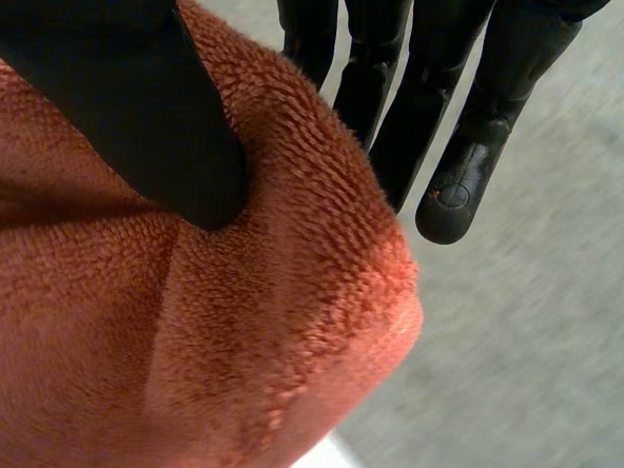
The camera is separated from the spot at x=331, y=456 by 563 mm.
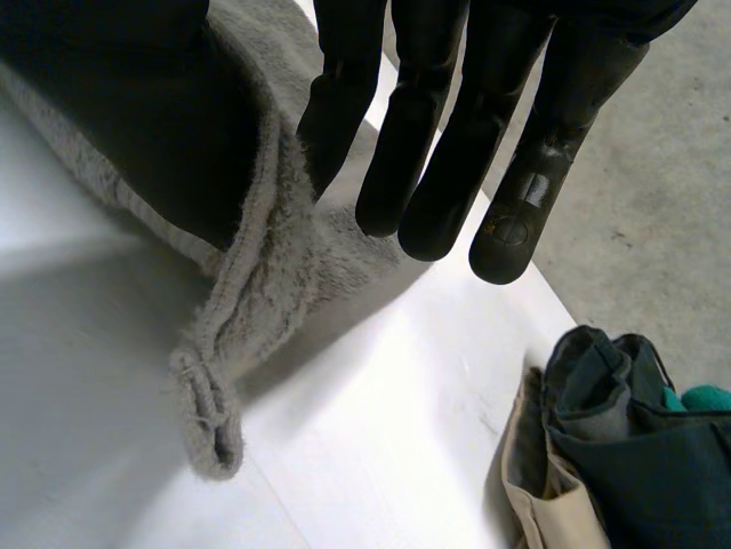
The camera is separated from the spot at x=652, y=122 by 525 mm.
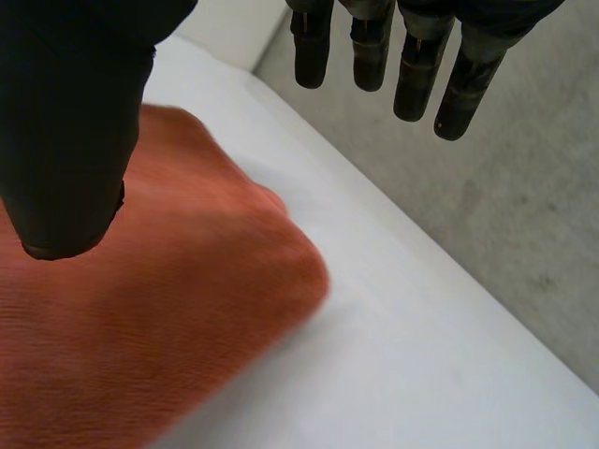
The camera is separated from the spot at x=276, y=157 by 522 mm.
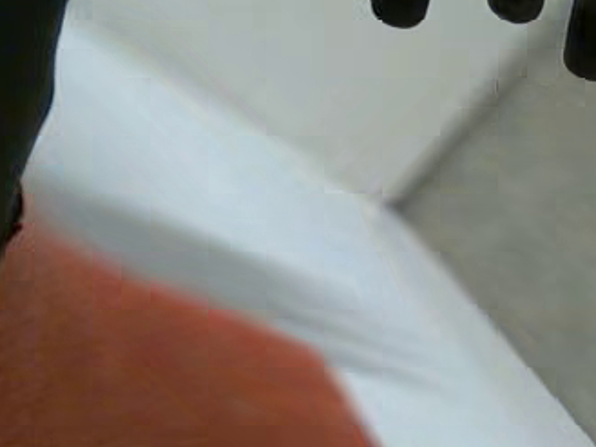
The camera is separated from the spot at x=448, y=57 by 828 mm.
